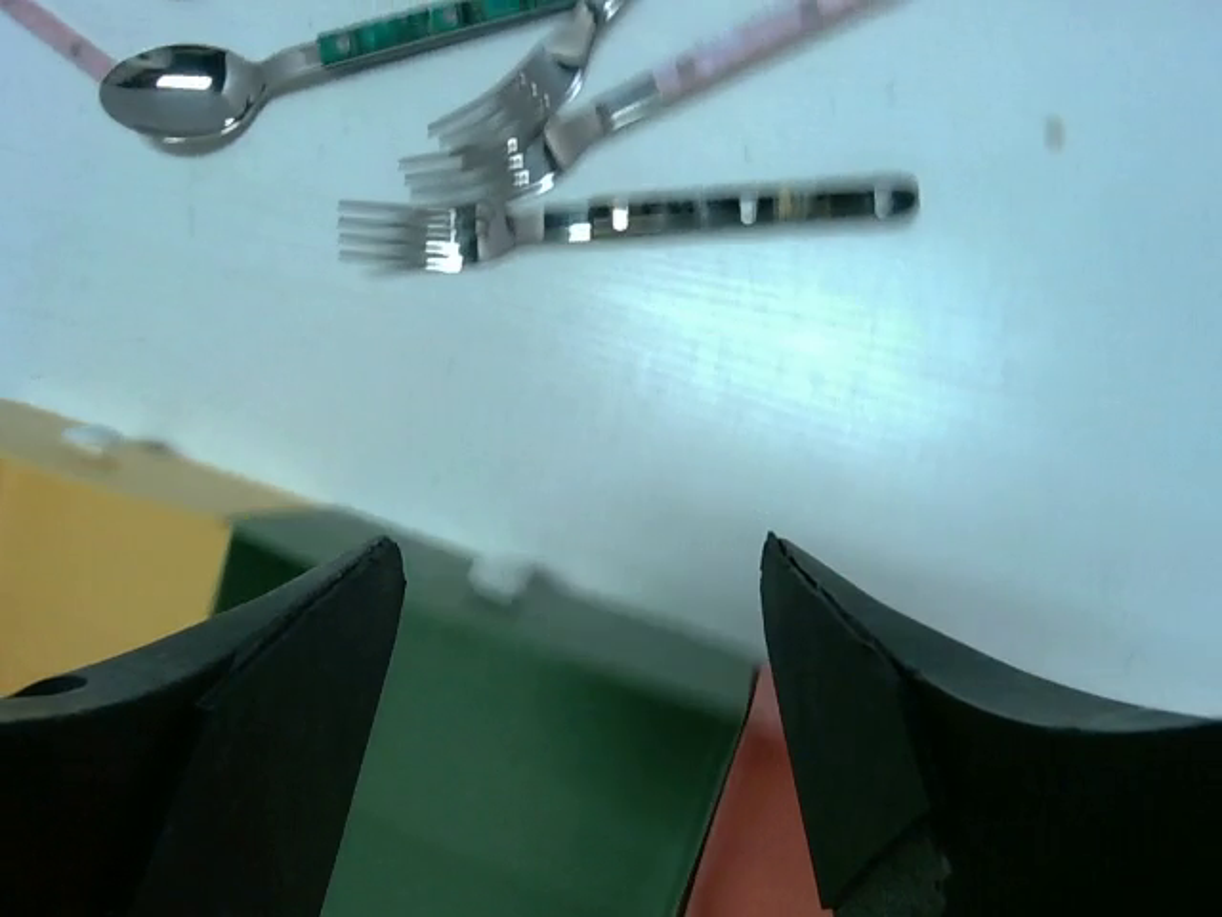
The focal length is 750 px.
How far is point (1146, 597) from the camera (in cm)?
24.6
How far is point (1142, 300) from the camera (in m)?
0.245
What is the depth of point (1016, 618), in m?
0.255
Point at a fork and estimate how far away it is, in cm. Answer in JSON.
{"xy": [396, 237], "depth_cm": 30.5}
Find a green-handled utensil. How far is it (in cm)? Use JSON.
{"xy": [180, 94], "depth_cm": 30.6}
